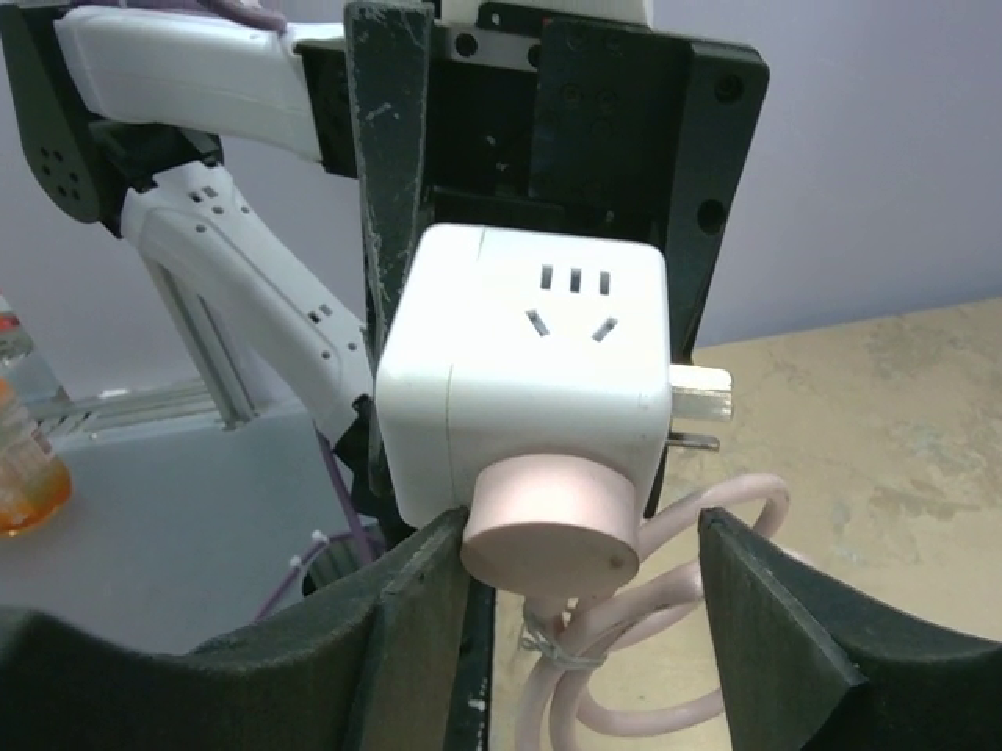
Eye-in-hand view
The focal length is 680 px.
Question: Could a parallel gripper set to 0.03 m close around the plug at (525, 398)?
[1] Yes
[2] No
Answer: [2] No

